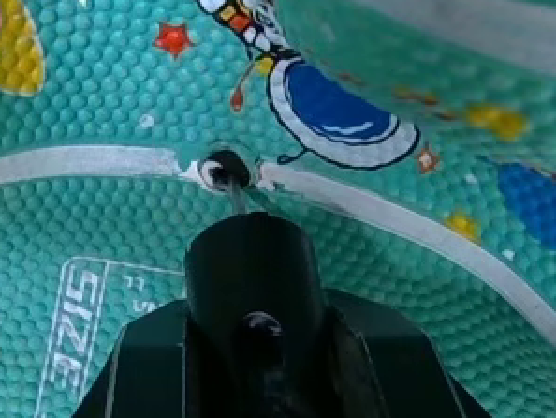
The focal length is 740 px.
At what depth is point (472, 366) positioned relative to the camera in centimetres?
10.4

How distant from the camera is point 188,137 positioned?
0.104m

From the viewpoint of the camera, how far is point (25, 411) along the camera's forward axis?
10.6 cm

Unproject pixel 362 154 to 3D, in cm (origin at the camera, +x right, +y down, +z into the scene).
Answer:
(1.1, -0.7, 10.1)

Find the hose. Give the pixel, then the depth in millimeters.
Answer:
[253,291], 86 millimeters

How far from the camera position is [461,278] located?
103 millimetres

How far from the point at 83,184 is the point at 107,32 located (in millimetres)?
22

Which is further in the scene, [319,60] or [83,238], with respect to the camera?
[83,238]

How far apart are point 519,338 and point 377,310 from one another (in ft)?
0.078

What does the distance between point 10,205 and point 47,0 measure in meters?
0.029

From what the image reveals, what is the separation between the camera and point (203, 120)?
103 mm

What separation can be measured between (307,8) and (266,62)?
0.114 ft

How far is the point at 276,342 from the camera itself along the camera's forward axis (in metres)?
0.083

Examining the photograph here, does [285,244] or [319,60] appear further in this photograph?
[285,244]

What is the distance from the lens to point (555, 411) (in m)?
0.100

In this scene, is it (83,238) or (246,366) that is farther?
(83,238)

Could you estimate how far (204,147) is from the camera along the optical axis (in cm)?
10.5

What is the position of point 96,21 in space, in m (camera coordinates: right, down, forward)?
(-0.023, -0.023, 0.092)

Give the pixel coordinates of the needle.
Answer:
(234,195)
